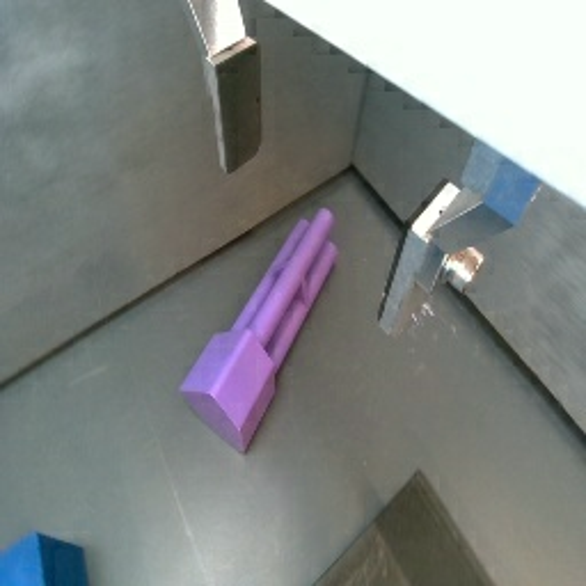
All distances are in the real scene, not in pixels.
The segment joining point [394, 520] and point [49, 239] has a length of 28.4 centimetres.
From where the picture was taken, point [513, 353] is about 28.2 centimetres away.
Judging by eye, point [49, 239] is 26.8 centimetres from the camera.
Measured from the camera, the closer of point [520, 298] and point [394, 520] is point [394, 520].
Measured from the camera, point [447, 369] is 27.7 centimetres away.
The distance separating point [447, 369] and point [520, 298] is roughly 6.8 centimetres.
